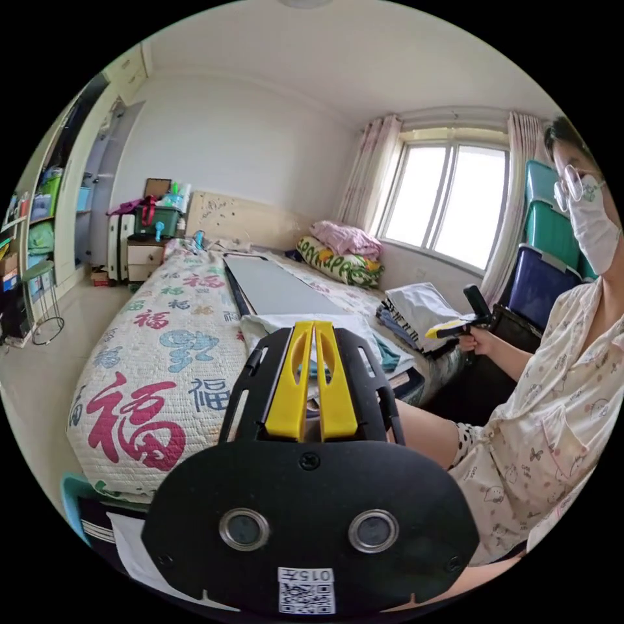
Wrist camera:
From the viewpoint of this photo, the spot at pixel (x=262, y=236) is 326 cm away.
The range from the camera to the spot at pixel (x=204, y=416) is 38 cm.
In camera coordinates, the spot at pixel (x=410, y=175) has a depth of 255 cm.
